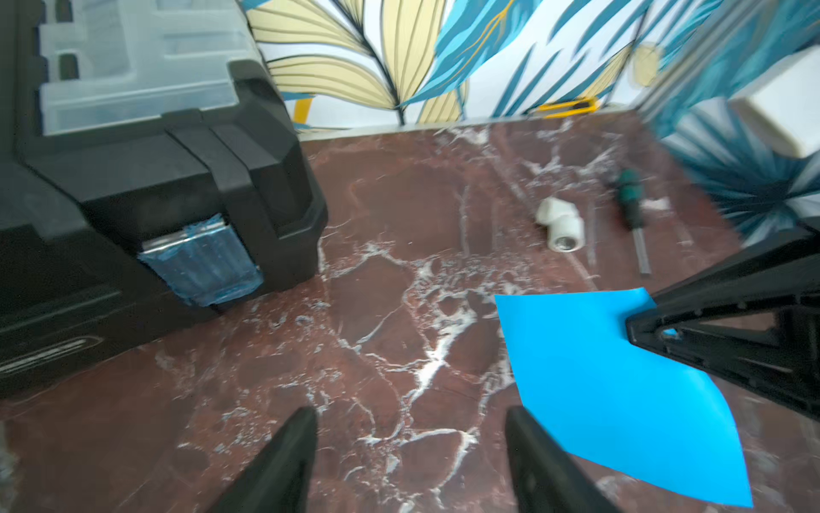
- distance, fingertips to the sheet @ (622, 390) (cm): 15.0
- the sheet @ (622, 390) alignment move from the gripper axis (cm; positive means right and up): 12.7, -5.6
